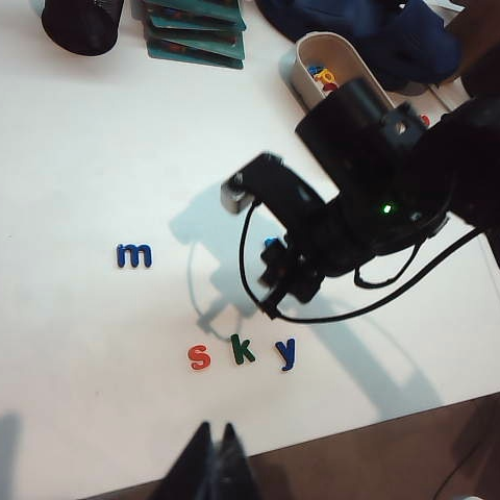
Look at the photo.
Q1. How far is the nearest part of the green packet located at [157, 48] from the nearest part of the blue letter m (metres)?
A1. 0.26

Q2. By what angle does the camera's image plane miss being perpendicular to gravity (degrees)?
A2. 32

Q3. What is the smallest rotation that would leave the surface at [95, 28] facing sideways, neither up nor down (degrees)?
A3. 31

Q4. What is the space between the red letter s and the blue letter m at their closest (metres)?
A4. 0.09

